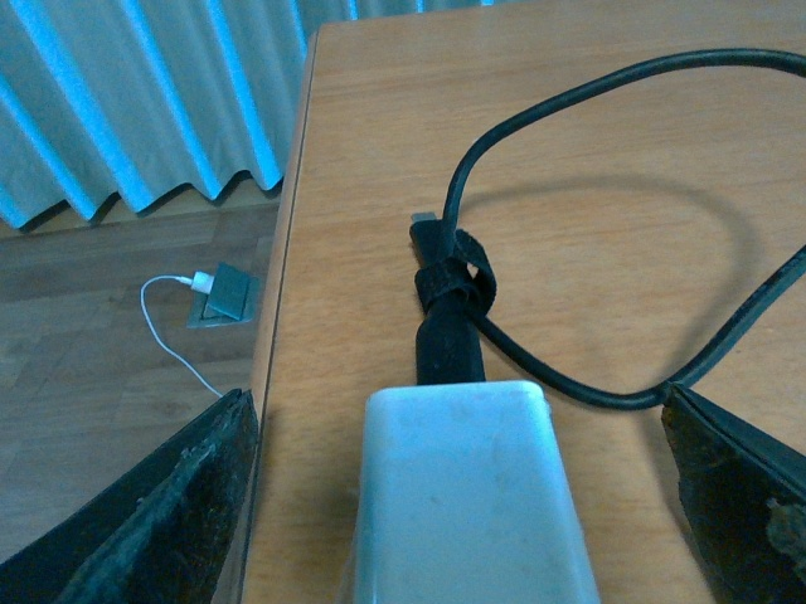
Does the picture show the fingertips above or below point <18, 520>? above
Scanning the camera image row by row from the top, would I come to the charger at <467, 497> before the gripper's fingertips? no
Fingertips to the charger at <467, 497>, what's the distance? 0.020 meters
